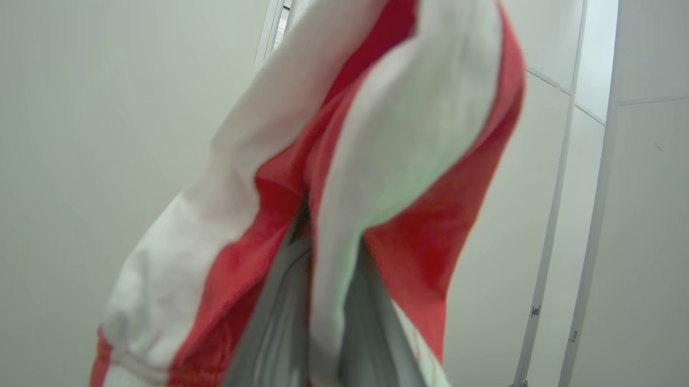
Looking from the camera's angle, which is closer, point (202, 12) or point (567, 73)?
point (202, 12)

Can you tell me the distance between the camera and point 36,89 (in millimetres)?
416

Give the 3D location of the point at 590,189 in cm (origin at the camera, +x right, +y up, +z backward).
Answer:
(86.8, 1.6, -105.5)

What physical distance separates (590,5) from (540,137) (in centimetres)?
48.9

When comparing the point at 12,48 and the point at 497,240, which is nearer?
the point at 12,48

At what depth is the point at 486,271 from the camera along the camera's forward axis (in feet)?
3.034

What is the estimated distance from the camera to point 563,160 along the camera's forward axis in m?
1.006

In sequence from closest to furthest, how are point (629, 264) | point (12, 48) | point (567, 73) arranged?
point (12, 48) → point (629, 264) → point (567, 73)

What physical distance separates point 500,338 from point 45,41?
4.478 feet

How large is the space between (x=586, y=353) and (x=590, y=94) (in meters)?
0.850

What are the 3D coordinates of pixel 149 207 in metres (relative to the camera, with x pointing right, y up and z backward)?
(-0.355, -0.026, -0.511)

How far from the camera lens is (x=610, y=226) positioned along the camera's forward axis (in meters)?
0.938

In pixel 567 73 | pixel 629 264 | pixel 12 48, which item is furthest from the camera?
pixel 567 73

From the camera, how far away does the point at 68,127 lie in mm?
442

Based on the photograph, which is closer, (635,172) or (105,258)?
(105,258)

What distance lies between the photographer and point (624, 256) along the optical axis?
887 mm

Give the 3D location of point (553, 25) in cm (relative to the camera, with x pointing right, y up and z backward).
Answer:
(65.6, 52.9, -91.1)

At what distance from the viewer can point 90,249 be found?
47.4 cm

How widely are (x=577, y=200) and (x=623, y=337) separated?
0.435 metres

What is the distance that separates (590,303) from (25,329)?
4.661 feet

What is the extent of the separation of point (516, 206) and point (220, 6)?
0.971 m

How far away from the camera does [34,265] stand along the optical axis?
43.6 centimetres

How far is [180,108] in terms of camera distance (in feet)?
1.707
